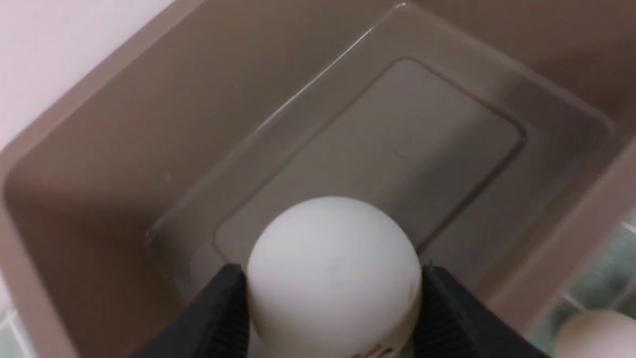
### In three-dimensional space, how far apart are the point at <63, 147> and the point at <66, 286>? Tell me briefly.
Measured point to point, the point at <63, 147> and the point at <66, 286> are 2.9 inches apart.

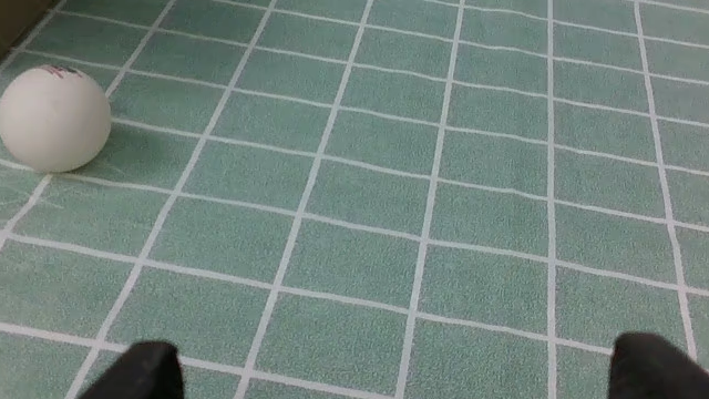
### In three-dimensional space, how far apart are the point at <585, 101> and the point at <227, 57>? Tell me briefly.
Measured point to point, the point at <585, 101> and the point at <227, 57> are 6.7 inches apart.

